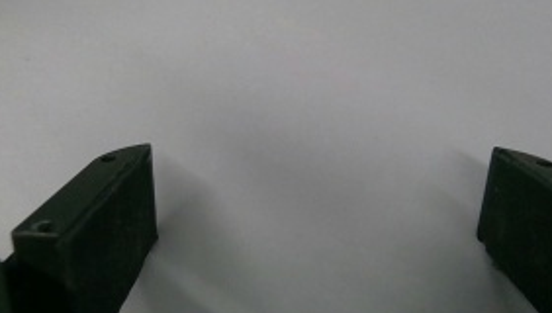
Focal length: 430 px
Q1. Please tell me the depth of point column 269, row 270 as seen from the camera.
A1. About 9.8 centimetres.

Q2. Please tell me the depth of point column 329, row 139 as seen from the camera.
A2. About 11.3 centimetres.

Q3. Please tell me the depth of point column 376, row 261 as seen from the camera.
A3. About 9.9 centimetres.

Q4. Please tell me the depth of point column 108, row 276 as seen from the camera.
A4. About 7.1 centimetres.

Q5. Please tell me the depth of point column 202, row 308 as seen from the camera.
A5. About 9.5 centimetres.

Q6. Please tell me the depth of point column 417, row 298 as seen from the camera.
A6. About 9.6 centimetres.

